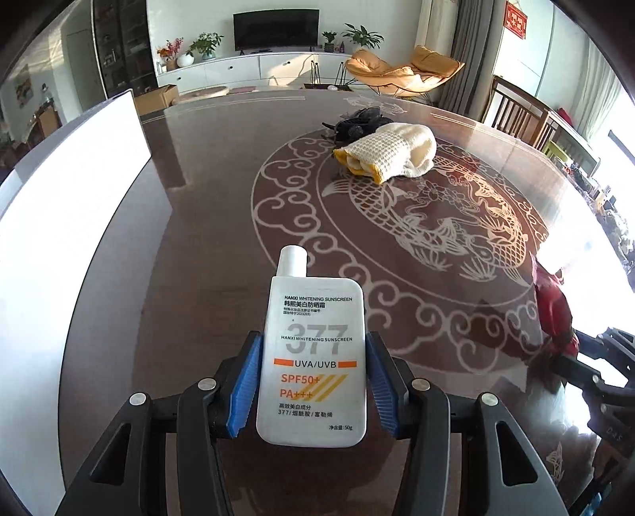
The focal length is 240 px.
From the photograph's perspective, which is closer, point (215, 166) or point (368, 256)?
point (368, 256)

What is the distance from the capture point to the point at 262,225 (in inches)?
7.14

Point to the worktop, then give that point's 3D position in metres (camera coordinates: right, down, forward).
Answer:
(199, 238), at (-0.086, -0.027, 0.172)

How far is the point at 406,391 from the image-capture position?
0.073 meters

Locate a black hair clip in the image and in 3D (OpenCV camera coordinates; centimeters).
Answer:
(355, 123), at (5.5, -18.3, 25.3)

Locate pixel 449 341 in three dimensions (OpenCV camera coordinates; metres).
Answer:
(0.090, 0.044, 0.135)

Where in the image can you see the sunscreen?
[312, 357]

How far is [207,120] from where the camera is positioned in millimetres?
308

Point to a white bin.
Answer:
[72,191]

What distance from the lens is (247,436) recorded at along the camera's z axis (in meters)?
0.103

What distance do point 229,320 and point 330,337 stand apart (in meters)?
0.063

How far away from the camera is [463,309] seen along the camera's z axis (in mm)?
148

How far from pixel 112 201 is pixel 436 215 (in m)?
0.320

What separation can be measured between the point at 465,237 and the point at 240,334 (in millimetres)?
199

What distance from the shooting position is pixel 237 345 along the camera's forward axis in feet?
0.429

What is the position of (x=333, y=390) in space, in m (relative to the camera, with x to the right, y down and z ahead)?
(0.010, 0.053, 0.101)

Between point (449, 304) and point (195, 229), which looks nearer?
point (449, 304)

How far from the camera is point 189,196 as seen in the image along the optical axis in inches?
7.90

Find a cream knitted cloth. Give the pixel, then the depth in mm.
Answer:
[391,153], 194 mm

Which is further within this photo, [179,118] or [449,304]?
[179,118]

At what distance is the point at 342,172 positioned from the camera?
0.733 feet

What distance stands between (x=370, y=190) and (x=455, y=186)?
0.369ft
